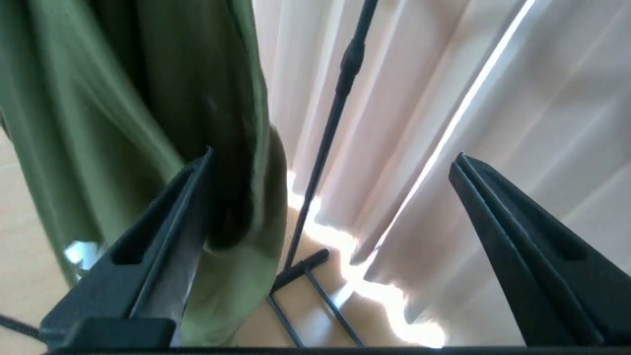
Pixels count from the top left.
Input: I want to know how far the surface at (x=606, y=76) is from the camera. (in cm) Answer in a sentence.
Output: Seen from the camera, the surface at (x=606, y=76) lies at a depth of 42.6 cm.
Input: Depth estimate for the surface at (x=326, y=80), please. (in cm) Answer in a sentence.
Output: The surface at (x=326, y=80) lies at roughly 77.4 cm from the camera.
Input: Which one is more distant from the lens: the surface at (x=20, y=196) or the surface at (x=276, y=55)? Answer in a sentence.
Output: From the camera's viewpoint, the farther of the surface at (x=20, y=196) and the surface at (x=276, y=55) is the surface at (x=20, y=196).
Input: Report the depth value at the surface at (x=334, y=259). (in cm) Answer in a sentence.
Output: The distance between the camera and the surface at (x=334, y=259) comes out to 106.5 cm.
